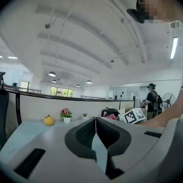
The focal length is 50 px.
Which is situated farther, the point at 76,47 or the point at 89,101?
the point at 76,47

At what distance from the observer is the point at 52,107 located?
18.55 inches

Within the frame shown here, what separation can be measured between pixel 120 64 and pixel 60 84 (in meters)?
6.099

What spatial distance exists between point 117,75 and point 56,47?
4.627 metres

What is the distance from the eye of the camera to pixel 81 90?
19.624 feet

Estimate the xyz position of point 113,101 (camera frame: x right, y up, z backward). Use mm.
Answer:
(474, -231, -1098)

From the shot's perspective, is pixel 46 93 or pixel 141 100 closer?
pixel 141 100

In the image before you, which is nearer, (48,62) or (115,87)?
(48,62)

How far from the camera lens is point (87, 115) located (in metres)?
0.705

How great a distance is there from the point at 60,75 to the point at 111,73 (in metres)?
5.082

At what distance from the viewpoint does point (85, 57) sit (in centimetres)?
344.7

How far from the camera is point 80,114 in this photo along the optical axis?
2.119 ft

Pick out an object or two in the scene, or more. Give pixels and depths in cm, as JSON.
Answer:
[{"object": "yellow fruit", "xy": [49, 121], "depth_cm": 37.3}, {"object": "small potted flower", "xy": [65, 115], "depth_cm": 47.6}]

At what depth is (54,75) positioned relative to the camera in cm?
311.2

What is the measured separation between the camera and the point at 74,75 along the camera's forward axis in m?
5.549

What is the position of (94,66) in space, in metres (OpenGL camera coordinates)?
(0.256, 2.177, -4.508)

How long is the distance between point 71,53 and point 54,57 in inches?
52.94

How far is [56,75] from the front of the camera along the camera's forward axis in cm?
510.4
